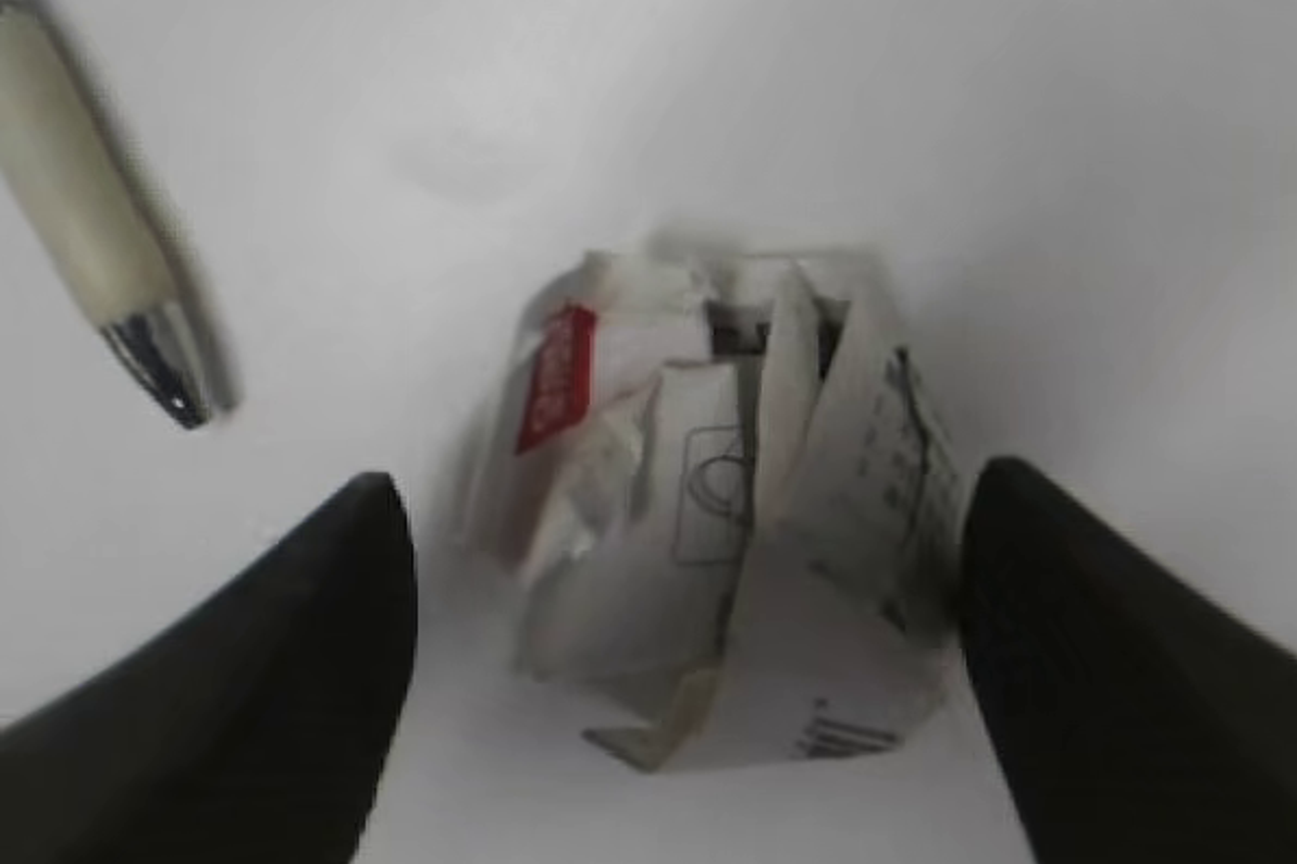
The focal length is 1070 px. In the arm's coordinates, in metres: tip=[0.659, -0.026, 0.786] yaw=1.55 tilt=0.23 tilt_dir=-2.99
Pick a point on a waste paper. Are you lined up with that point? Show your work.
Waste paper: at (730, 503)
Going straight down, the gripper lands at: (690, 554)
Gap right in the picture ≈ 0.005 m
Gap up in the picture ≈ 0.009 m
Picture right, in the arm's axes = (cos(yaw), sin(yaw)) = (cos(1.55), sin(1.55)) = (0.021, 1.000)
Picture up, in the arm's axes = (-sin(yaw), cos(yaw)) = (-1.000, 0.021)
Move = gap right · picture right + gap up · picture up = 0.005 · (0.021, 1.000) + 0.009 · (-1.000, 0.021) = (-0.009, 0.005) m
Goal = tip + move = (0.659, -0.026) + (-0.009, 0.005) = (0.650, -0.021) m
Distance to move = √((-0.009)² + 0.005²) = 0.010 m
Lined up (within 0.02 m)? 0.010 < 0.02, so yes
